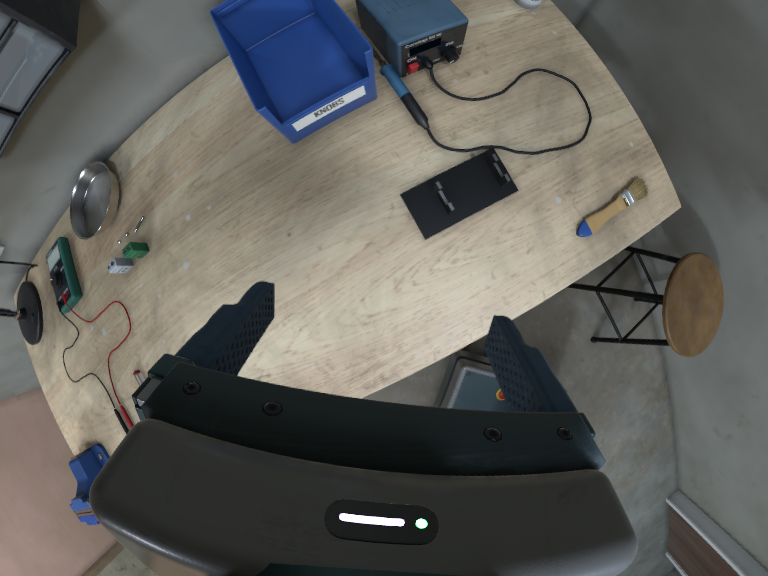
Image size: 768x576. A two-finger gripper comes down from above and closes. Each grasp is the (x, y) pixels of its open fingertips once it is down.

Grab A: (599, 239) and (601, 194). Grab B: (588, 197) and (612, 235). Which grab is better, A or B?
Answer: B

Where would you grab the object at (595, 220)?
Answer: [[609, 184], [626, 223]]

